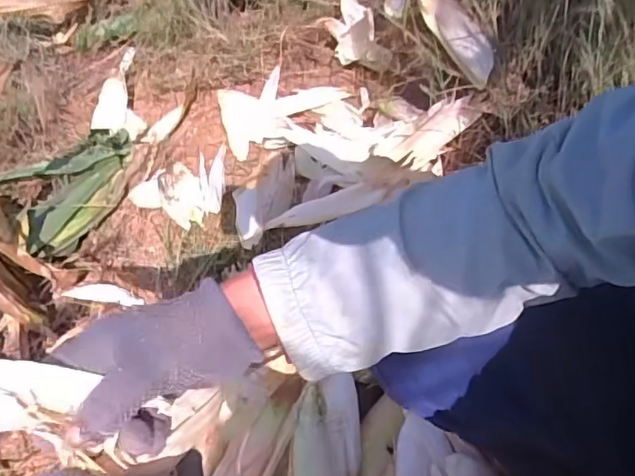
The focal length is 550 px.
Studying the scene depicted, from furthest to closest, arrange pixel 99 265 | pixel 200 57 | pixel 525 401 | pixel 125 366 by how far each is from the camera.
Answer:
pixel 200 57
pixel 99 265
pixel 525 401
pixel 125 366

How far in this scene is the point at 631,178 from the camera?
0.262 meters

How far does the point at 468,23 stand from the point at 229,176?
52.5cm

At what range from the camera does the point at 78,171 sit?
1188 millimetres

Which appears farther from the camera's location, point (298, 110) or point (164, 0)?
point (164, 0)

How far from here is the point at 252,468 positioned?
676 millimetres

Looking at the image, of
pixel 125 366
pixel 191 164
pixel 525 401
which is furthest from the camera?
pixel 191 164

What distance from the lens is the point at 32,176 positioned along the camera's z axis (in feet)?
3.797

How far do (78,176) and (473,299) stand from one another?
41.83 inches

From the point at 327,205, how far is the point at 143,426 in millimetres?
628

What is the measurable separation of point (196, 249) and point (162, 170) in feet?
0.857

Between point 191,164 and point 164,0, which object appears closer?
point 191,164

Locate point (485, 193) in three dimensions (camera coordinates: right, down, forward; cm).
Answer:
(10.0, -2.6, 32.6)

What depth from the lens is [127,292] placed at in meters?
0.963

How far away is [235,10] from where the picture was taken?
57.04 inches

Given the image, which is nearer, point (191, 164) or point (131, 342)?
point (131, 342)

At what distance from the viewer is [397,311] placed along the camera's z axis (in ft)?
1.065

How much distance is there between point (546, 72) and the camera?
931 millimetres

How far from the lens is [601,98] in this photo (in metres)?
0.298

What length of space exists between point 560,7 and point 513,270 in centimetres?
72.6

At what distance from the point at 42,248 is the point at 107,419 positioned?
865 mm

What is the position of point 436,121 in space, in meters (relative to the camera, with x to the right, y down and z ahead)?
(0.219, -0.212, 1.019)

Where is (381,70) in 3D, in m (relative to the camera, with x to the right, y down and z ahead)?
(0.145, -0.374, 1.253)
